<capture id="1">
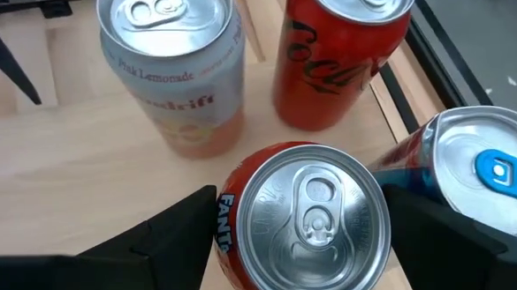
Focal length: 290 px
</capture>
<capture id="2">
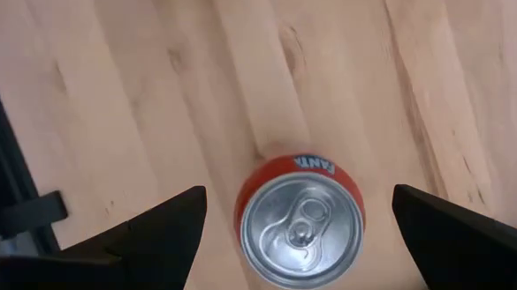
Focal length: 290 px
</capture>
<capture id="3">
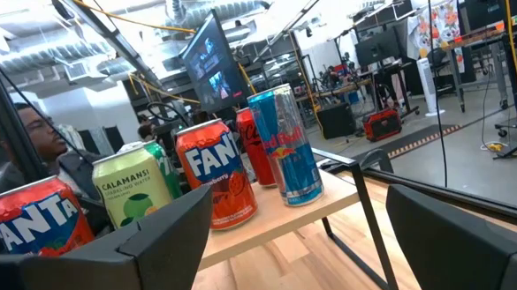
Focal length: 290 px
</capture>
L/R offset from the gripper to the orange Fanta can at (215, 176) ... 3.0 inches left
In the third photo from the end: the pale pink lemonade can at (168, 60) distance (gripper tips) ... 3.0 inches
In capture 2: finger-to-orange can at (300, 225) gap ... 0.7 inches
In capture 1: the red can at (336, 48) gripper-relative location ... 0.7 inches right, 2.0 inches up, 2.0 inches forward
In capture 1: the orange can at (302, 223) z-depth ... 3.6 inches
